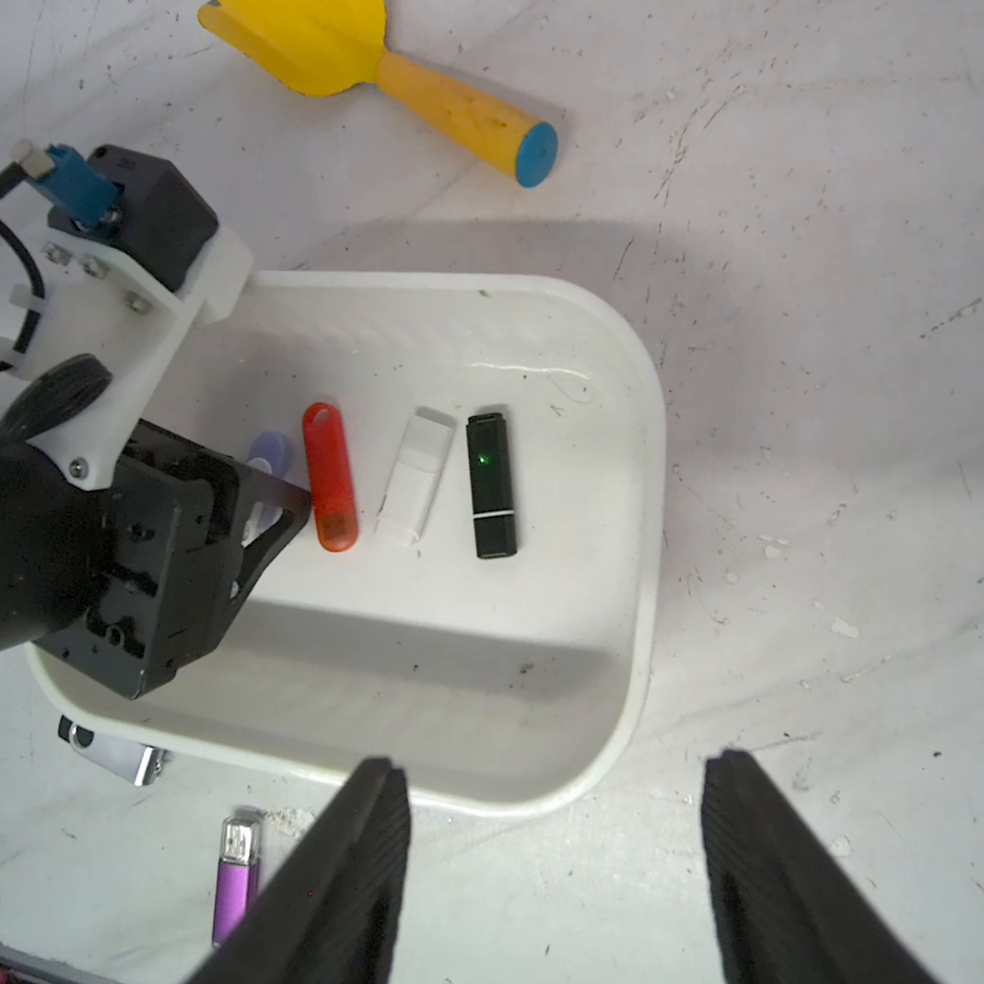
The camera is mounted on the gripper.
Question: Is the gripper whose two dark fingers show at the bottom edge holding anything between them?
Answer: No, nothing is between them.

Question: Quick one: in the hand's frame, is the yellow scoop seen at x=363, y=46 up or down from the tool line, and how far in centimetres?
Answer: 11.2 cm up

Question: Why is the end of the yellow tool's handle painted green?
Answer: It's blue, not green.

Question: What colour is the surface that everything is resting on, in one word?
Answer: White

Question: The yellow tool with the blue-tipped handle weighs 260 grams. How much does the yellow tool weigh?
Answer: The yellow tool weighs 260 grams.

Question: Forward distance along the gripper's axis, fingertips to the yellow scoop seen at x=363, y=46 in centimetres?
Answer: 29.3 cm

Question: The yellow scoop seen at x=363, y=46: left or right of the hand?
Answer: left

